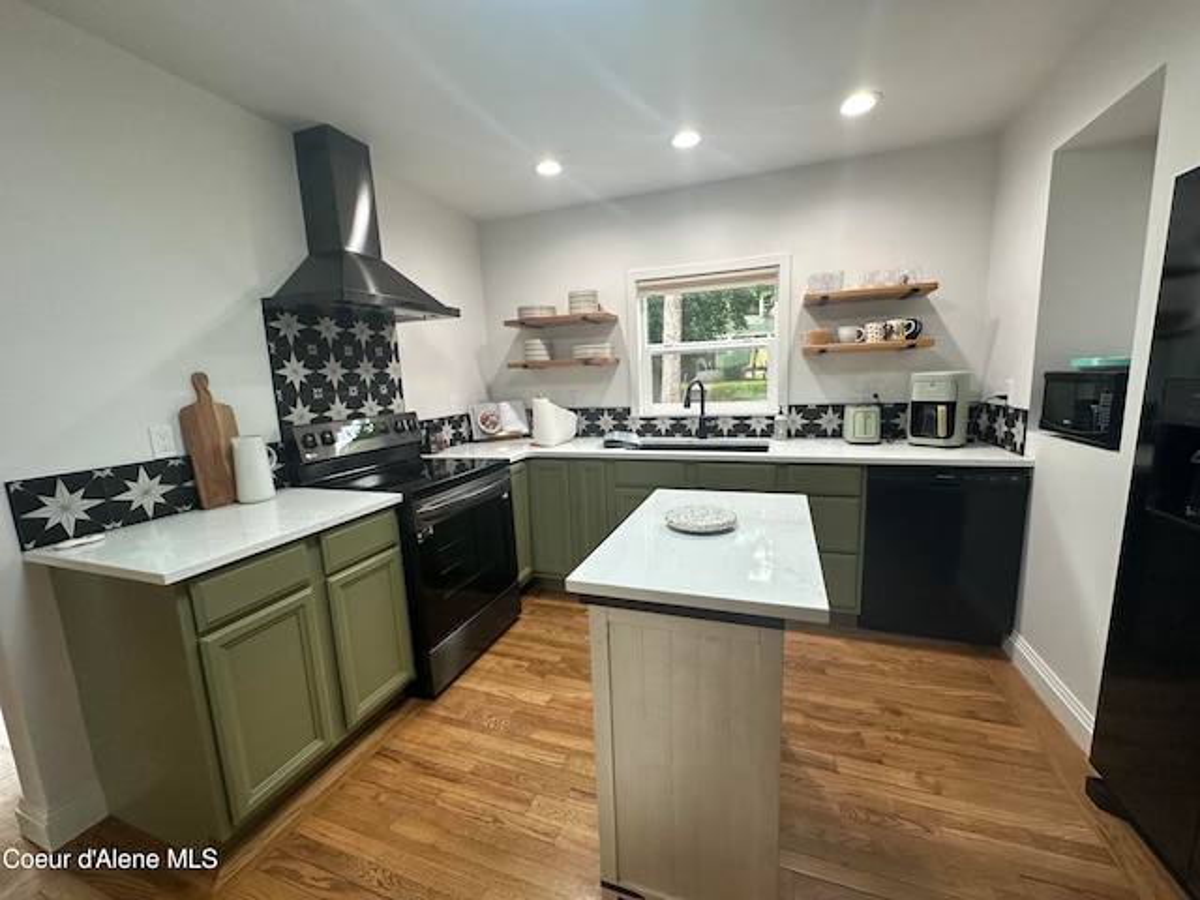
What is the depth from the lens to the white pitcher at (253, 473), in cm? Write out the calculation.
Opposite edges: (251, 435), (257, 503)
True size parallel to the image plane ≈ 27.0 cm
Size in the image = √((257 - 251)² + (503 - 435)²) = 68 px
Focal length ≈ 480 px
Depth = focal length × true size / size in the image = 480 × 27.0 / 68 = 190.6 cm
